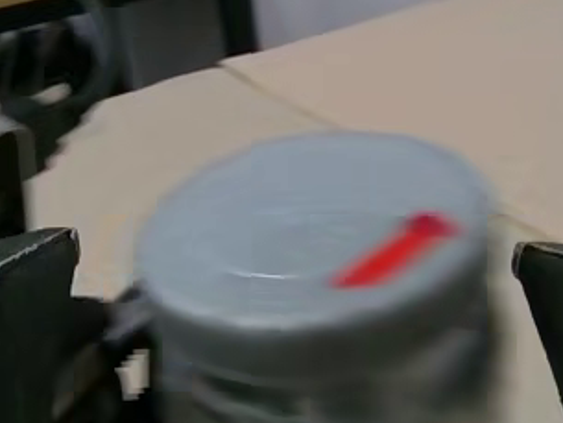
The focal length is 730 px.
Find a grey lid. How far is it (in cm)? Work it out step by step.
Location: (244, 253)
Opposite edges: (137, 258), (484, 258)
Apparent size = 484 - 137 = 347 px
Real size ≈ 4.6 cm
Distance = focal length × real size / apparent size = 730 × 4.6 / 347 = 9.7 cm
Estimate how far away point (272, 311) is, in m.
0.086
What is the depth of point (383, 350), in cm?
8.7
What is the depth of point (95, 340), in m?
0.166
